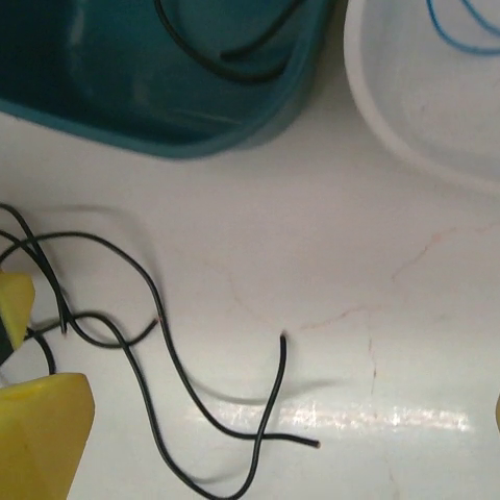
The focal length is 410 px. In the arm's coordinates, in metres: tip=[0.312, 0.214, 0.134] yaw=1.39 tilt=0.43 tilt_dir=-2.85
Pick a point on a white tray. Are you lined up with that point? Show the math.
White tray: at (406, 156)
Going straight down, the gripper lands at: (341, 297)
Gap right in the picture: about 0.026 m
Gap up in the picture: about 0.062 m
Picture right, in the arm's axes = (cos(yaw), sin(yaw)) = (cos(1.39), sin(1.39)) = (0.180, 0.984)
Picture up, in the arm's axes = (-sin(yaw), cos(yaw)) = (-0.984, 0.180)
Move = gap right * picture right + gap up * picture up = 0.026 * (0.180, 0.984) + 0.062 * (-0.984, 0.180) = (-0.056, 0.037) m
New position = tip + move = (0.312, 0.214) + (-0.056, 0.037) = (0.256, 0.251) m
Length of the move = sqrt((-0.056)^2 + 0.037^2) = 0.067 m
Lined up (within 0.02 m)? 0.067 >= 0.02, so no
